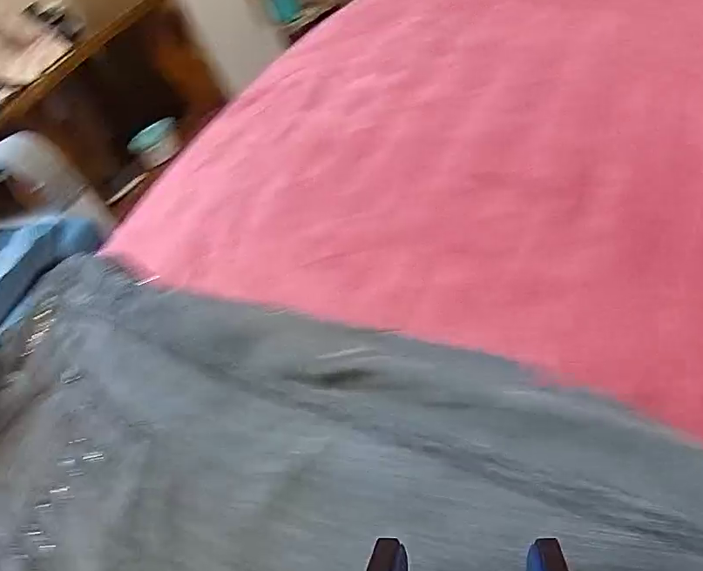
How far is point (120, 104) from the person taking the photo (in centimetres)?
149.1

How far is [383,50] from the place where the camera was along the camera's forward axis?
448mm

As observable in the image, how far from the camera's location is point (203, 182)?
40.5cm

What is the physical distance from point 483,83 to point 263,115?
190mm

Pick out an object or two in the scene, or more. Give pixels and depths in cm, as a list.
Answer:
- pink bed (652, 151): 24.8 cm

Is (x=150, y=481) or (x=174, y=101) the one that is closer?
(x=150, y=481)

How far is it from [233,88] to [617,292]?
5.156ft

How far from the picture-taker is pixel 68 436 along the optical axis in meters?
0.254

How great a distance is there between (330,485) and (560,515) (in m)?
0.075

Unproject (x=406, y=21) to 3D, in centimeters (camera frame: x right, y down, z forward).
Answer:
(4.0, -26.7, 49.0)

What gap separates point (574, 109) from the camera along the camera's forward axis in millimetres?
294

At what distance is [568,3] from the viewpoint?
415mm

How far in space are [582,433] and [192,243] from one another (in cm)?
28.3

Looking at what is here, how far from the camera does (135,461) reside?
0.216 m

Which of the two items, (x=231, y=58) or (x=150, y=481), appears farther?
(x=231, y=58)

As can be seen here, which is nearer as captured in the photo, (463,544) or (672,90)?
(463,544)

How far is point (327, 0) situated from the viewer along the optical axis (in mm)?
1860

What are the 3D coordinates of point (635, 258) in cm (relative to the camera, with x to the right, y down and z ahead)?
(11.9, -1.6, 20.6)
